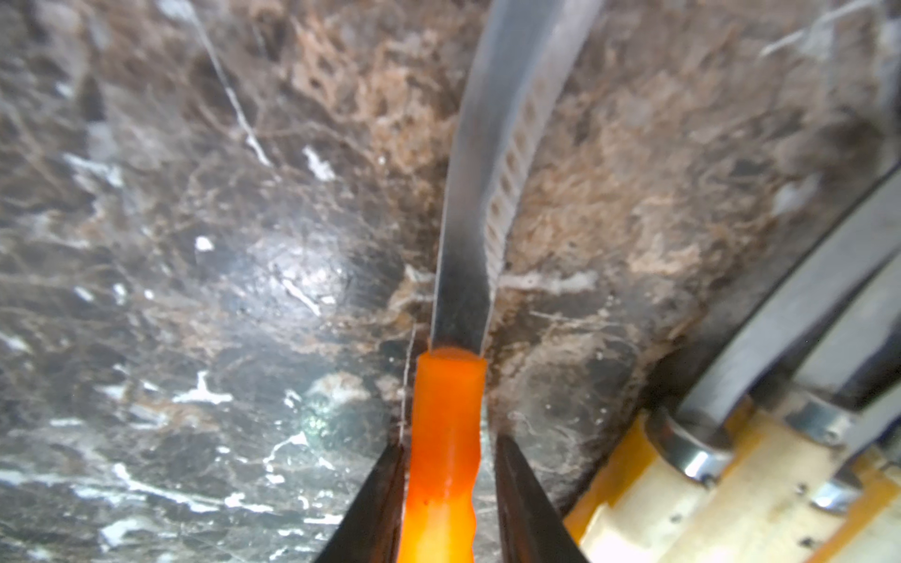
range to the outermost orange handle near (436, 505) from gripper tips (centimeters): 2
